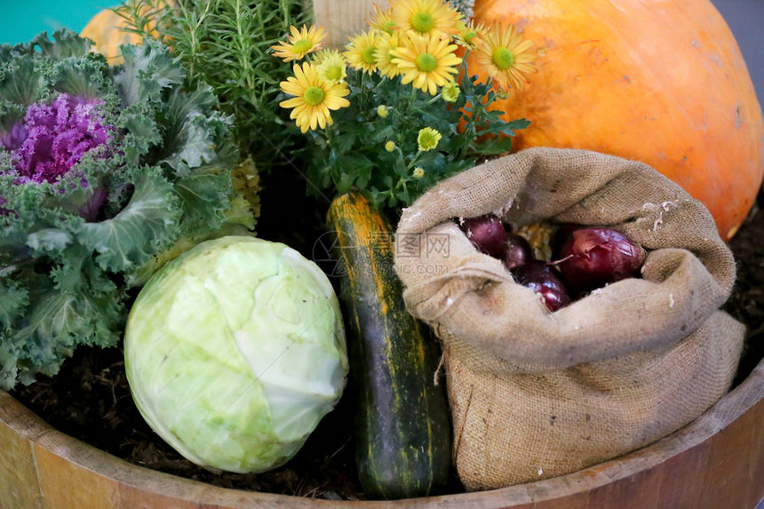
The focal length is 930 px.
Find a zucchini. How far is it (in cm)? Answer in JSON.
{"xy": [388, 362], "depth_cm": 78.2}
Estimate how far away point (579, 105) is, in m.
0.85
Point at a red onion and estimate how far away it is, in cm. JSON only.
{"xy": [598, 258], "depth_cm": 76.3}
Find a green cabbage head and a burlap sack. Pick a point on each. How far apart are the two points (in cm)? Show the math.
Green cabbage head: pixel (236, 353), depth ~ 73.1 cm
Burlap sack: pixel (584, 343), depth ~ 66.5 cm
Offset in the image plane ~ 26.0 cm
Depth offset = 73.1 - 66.5 = 6.6 cm
Total distance = sqrt(offset in the image plane**2 + depth offset**2) = sqrt(26.0**2 + 6.6**2) = 26.8 cm
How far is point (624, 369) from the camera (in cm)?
70.0
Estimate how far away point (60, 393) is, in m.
0.82
